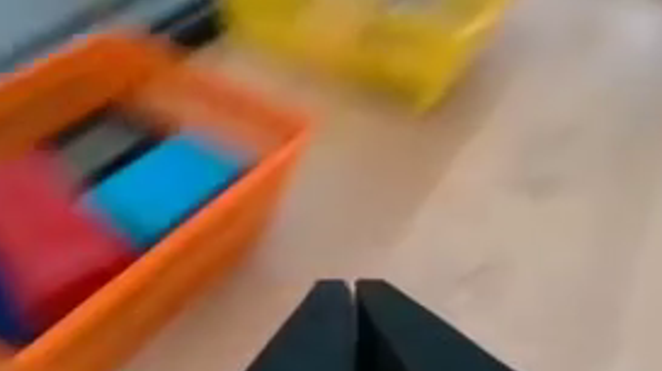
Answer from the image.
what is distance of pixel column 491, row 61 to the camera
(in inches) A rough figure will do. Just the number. 19
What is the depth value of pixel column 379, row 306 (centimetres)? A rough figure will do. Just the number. 10
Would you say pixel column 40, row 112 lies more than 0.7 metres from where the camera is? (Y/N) N
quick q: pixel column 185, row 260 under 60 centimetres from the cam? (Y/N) Y
